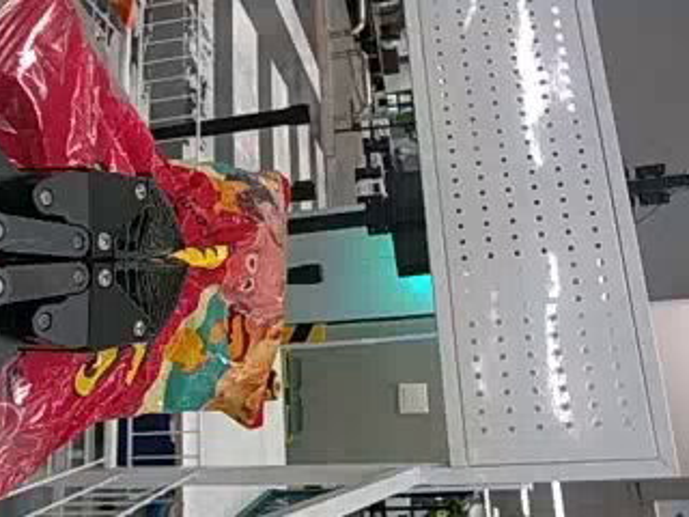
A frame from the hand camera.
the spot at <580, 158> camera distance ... 0.46 m
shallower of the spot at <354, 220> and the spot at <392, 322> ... The spot at <354, 220>
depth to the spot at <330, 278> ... 2.10 m
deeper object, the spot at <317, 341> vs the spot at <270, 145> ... The spot at <270, 145>
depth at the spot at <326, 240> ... 2.12 m
